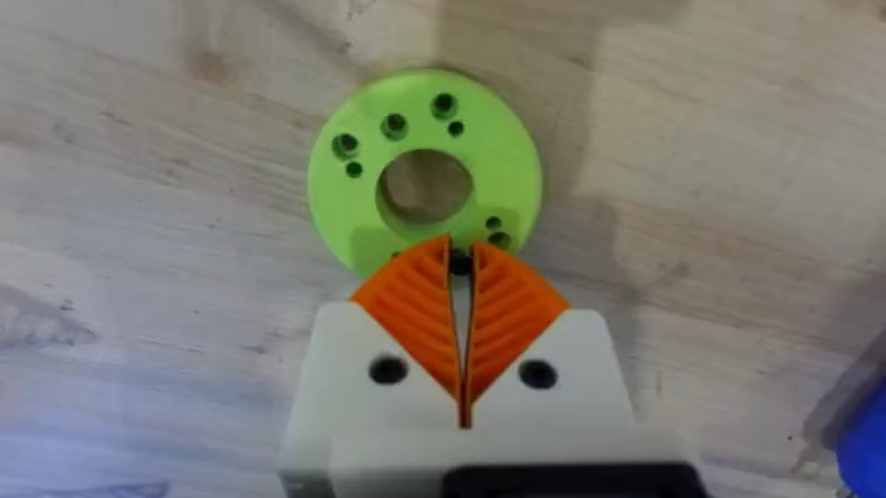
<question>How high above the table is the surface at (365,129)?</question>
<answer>Approx. 2.0 cm</answer>
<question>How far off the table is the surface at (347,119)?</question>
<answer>Approx. 2.0 cm</answer>
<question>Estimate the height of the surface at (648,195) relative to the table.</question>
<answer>Approx. 0.0 cm</answer>
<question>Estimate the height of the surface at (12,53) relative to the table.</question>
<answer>Approx. 0.0 cm</answer>
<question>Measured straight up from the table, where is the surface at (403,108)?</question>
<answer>Approx. 2.0 cm</answer>
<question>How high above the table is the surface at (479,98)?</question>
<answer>Approx. 2.0 cm</answer>
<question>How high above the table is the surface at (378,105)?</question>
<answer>Approx. 2.0 cm</answer>
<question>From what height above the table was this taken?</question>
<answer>Approx. 20.5 cm</answer>
